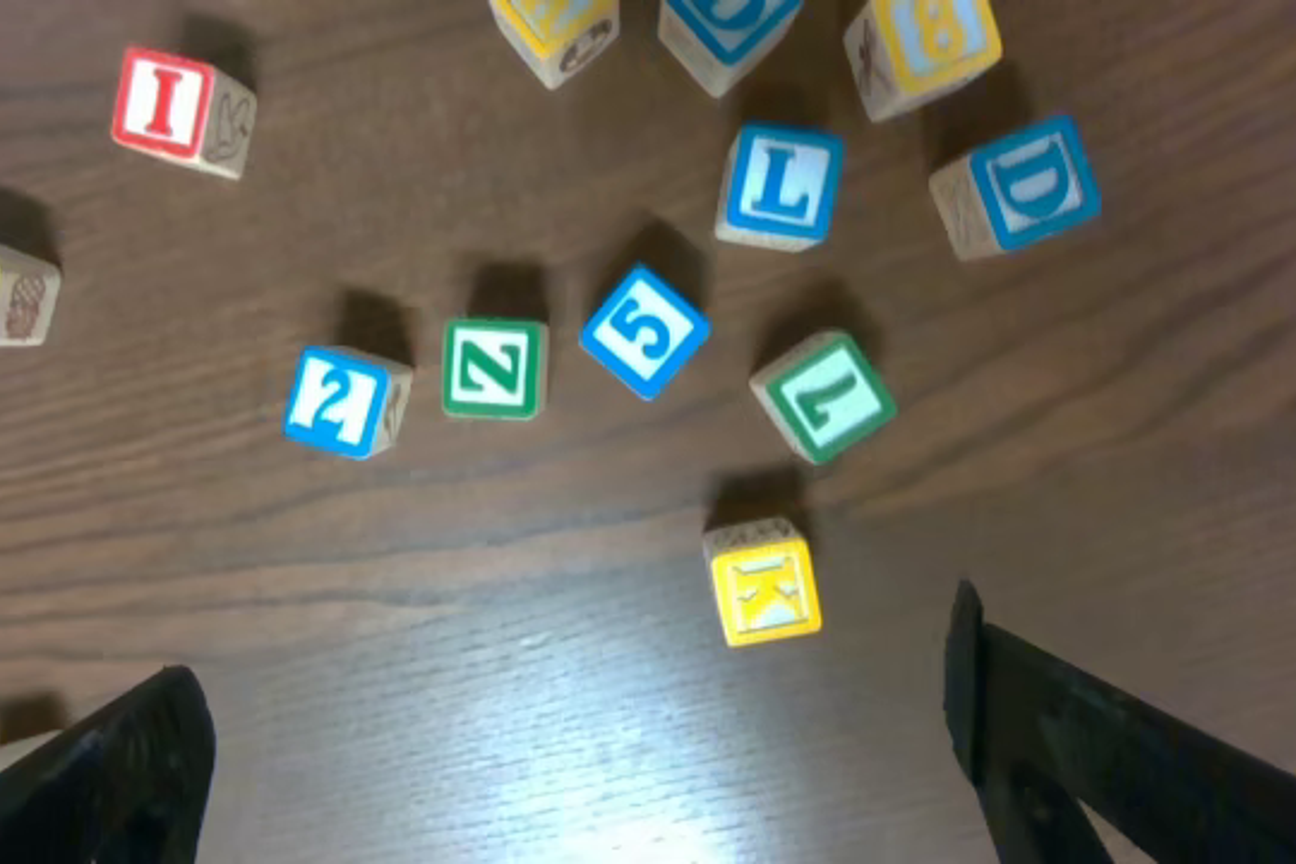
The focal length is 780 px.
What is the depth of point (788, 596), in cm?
24.4
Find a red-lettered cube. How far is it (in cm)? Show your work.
Pixel: (183, 121)
Edge pixels: (171, 162), (197, 63)
Span in pixels = sqrt((197 - 171)^2 + (162 - 63)^2) = 102 px
Actual span: about 3.2 cm
Depth = focal length * actual span / span in pixels = 780 * 3.2 / 102 = 24.5 cm
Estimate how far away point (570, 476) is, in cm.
27.6
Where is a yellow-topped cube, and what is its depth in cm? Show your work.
Pixel: (759, 550)
Edge pixels: (716, 590), (812, 571)
Span in pixels = sqrt((812 - 716)^2 + (590 - 571)^2) = 98 px
Actual span: about 3.0 cm
Depth = focal length * actual span / span in pixels = 780 * 3.0 / 98 = 23.9 cm
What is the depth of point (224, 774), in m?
0.299
